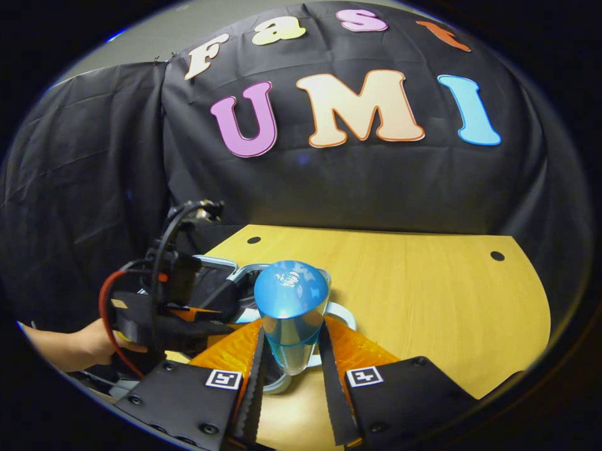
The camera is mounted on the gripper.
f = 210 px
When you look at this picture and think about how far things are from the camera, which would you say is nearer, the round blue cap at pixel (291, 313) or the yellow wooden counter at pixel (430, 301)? The round blue cap
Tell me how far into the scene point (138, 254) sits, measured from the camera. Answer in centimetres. 82.3 cm
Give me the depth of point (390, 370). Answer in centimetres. 6.0 cm
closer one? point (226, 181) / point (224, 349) Point (224, 349)
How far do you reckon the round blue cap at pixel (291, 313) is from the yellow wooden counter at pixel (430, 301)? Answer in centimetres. 43.5 cm
